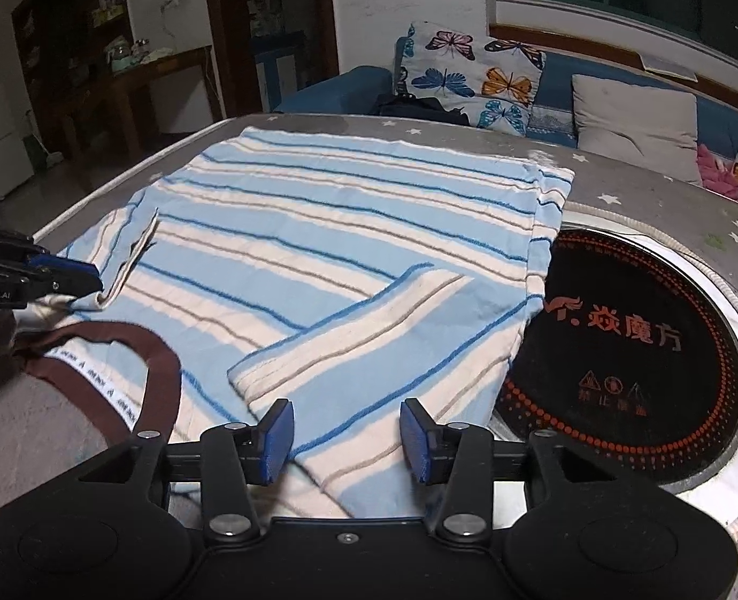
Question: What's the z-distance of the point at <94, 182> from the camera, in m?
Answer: ~2.465 metres

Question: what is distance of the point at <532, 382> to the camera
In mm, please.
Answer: ~200 millimetres

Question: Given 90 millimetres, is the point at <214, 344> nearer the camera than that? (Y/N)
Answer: N

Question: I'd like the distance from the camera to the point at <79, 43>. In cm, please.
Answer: ~277.5 centimetres

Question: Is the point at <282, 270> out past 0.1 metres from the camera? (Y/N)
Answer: Y

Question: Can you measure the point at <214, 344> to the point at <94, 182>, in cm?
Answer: ~317.0 centimetres

